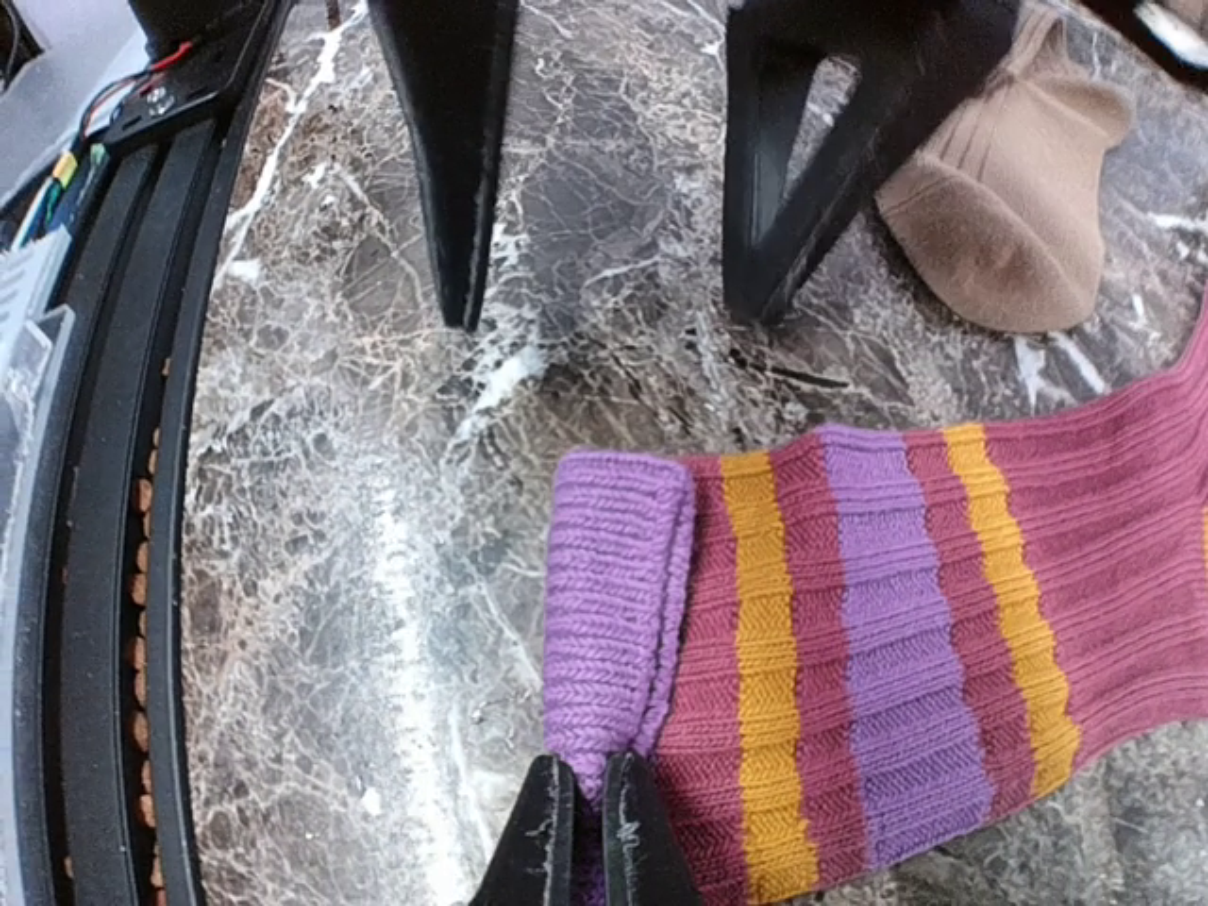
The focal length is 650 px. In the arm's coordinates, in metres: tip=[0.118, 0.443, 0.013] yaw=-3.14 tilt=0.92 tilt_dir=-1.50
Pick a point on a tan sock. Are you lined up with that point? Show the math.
Tan sock: pixel (991, 212)
Where the gripper would land if lowered vertically: (588, 782)
Gap right in the picture ~ 0.098 m
Gap up in the picture ~ 0.112 m
Picture right, in the arm's axes = (cos(yaw), sin(yaw)) = (cos(-3.14), sin(-3.14)) = (-1.000, -0.002)
Picture up, in the arm's axes = (-sin(yaw), cos(yaw)) = (0.002, -1.000)
Move = gap right * picture right + gap up * picture up = 0.098 * (-1.000, -0.002) + 0.112 * (0.002, -1.000) = (-0.098, -0.112) m
New position = tip + move = (0.118, 0.443) + (-0.098, -0.112) = (0.020, 0.331) m
Distance to move = sqrt((-0.098)**2 + (-0.112)**2) = 0.149 m
Lined up (within 0.02 m)? 0.149 >= 0.02, so no
